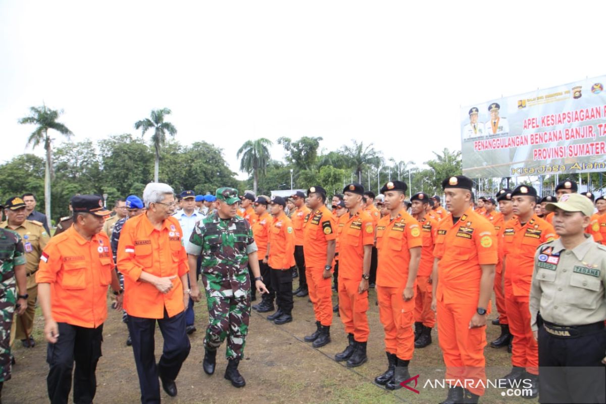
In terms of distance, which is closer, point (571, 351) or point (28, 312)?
point (571, 351)

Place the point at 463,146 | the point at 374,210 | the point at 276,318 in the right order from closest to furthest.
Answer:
1. the point at 276,318
2. the point at 374,210
3. the point at 463,146

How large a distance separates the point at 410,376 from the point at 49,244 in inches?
152

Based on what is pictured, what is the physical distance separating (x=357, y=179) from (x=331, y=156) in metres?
5.44

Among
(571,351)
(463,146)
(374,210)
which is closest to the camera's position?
(571,351)

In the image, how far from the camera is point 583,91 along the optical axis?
12.1 m

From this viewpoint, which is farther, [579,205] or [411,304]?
[411,304]

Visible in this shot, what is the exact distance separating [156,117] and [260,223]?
102 feet

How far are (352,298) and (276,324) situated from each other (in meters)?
2.20

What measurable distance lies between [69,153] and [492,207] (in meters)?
43.5

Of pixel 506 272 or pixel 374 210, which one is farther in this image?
pixel 374 210

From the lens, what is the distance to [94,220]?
3338mm

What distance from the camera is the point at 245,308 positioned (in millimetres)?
4184

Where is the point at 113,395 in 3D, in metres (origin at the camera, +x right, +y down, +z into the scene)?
(-2.03, 2.08, 3.96)

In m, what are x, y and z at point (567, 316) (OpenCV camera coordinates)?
(1.84, 0.80, 2.57)

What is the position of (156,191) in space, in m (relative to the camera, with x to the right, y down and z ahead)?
(-1.37, -0.10, 3.46)

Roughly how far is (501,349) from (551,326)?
2855 mm

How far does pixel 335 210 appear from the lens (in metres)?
9.59

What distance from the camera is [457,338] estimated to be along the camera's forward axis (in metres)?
3.35

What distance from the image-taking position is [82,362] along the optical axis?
3.42 metres

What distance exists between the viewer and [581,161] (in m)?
12.3

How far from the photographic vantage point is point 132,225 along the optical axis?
3447mm

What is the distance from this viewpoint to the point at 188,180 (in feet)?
148
